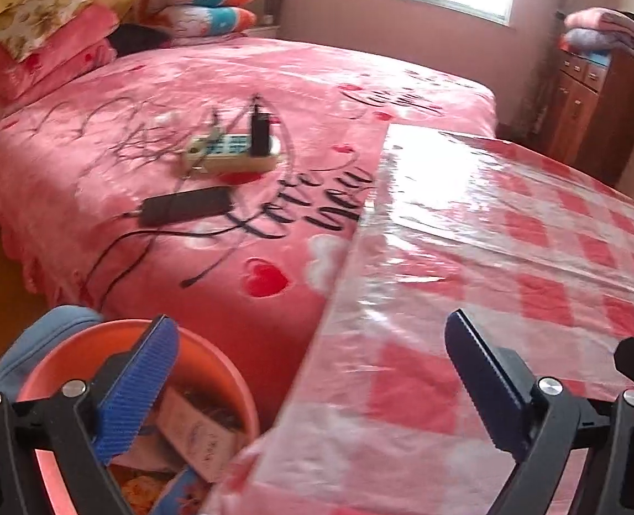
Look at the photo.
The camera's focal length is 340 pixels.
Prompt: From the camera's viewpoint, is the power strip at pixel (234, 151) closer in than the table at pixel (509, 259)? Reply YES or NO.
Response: NO

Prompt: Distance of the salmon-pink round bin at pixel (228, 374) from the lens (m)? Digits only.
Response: 0.261

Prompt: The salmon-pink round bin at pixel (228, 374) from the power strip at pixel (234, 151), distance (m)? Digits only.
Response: 0.412

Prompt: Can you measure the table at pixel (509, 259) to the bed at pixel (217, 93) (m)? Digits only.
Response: 0.873

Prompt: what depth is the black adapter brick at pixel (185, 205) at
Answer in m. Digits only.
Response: 0.460

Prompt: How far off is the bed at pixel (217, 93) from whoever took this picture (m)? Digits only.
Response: 0.856

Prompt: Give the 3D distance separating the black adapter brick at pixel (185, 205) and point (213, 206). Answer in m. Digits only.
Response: 0.041

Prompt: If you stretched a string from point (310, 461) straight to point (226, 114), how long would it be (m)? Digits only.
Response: 0.774

